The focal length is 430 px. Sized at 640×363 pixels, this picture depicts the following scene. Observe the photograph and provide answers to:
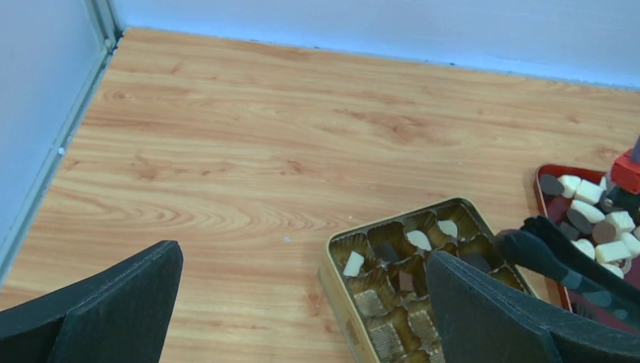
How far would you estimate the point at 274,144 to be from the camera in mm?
570

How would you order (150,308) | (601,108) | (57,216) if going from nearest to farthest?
(150,308) < (57,216) < (601,108)

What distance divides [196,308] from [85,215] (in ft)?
0.573

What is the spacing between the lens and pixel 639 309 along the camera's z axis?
1.069 feet

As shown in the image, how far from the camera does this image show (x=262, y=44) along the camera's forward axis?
692 mm

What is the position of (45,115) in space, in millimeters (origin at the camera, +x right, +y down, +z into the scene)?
(-359, -87, 546)

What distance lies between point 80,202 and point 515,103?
2.064 feet

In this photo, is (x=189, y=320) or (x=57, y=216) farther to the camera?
(x=57, y=216)

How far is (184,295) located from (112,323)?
36.4cm

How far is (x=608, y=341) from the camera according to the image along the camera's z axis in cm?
7.1

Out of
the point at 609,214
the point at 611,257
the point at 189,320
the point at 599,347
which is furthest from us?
the point at 609,214

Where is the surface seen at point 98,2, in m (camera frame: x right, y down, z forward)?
(-0.338, -0.272, 0.648)

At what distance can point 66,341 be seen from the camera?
0.076 meters

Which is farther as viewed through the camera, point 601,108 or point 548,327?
point 601,108

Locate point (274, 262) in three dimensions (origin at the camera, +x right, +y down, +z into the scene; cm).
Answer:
(-5.1, 9.0, 47.0)

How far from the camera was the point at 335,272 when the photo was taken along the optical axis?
0.415 m

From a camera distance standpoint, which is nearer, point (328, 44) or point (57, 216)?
point (57, 216)

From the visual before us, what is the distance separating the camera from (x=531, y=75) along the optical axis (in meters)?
0.724

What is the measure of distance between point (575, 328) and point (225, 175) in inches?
18.98

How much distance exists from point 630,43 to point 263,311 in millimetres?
697

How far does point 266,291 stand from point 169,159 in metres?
0.215

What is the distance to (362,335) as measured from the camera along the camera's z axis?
0.383 m

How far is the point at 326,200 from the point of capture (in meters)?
0.527
